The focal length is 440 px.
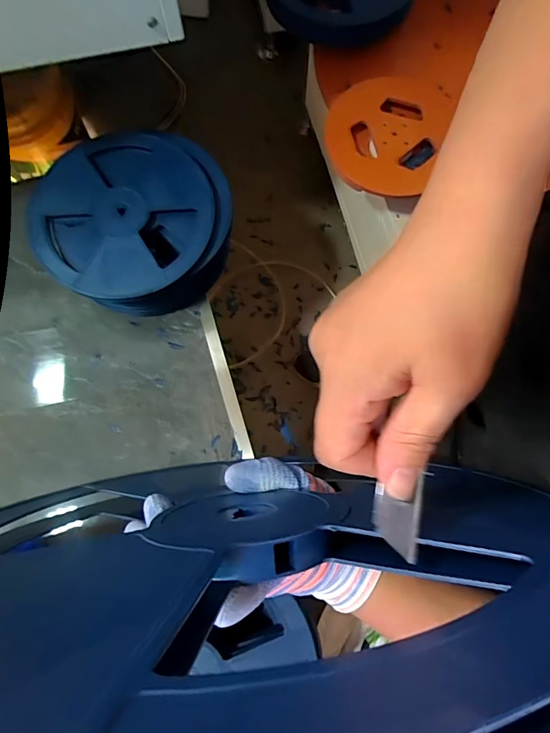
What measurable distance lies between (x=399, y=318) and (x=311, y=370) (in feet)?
3.575

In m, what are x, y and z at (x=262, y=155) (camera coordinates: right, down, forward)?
(-0.038, -0.666, 1.398)

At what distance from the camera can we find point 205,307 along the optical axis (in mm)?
886

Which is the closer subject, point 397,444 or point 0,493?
point 397,444

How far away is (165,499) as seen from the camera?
26.8cm

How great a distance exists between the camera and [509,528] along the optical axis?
0.615 feet

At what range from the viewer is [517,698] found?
0.301ft

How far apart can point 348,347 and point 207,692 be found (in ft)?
0.384

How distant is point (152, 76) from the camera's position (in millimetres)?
1398

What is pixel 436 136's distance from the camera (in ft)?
2.805

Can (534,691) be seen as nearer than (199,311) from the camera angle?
Yes

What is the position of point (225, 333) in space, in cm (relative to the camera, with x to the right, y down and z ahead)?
(-14.1, -9.5, 127.9)

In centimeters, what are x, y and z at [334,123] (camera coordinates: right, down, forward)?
(11.4, -46.4, 84.6)

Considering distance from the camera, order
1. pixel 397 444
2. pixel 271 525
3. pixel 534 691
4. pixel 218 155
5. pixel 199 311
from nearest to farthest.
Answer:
pixel 534 691
pixel 397 444
pixel 271 525
pixel 199 311
pixel 218 155

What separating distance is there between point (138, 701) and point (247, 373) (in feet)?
3.813

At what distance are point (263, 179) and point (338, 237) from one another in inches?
11.85

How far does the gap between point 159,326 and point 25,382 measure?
0.265m

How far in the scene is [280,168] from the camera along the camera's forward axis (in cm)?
139.3

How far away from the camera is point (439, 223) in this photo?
0.176 meters

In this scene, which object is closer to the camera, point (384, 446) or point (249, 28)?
point (384, 446)

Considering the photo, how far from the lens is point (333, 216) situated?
1372 millimetres

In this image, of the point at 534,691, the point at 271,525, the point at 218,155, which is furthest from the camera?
the point at 218,155

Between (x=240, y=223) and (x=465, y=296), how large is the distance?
1276 mm
